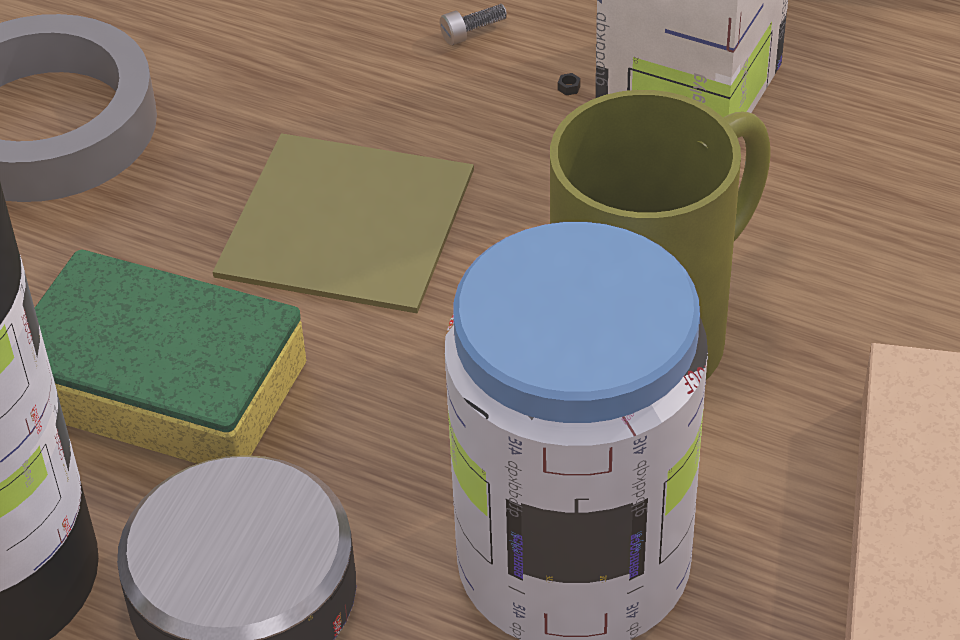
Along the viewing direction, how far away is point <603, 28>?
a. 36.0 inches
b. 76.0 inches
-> a
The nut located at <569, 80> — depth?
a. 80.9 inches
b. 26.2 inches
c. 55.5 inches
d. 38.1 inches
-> d
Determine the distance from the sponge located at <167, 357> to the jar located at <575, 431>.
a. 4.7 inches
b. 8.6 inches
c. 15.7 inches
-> b
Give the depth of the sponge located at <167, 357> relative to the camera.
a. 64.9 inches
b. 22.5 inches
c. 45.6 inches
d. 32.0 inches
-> d
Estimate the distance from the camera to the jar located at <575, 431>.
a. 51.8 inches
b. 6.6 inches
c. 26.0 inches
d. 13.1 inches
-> c
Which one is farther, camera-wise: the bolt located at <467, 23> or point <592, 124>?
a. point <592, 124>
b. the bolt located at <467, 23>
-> b
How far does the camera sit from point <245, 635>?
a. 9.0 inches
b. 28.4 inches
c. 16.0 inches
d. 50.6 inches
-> b
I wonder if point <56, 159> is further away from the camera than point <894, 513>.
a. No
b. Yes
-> b
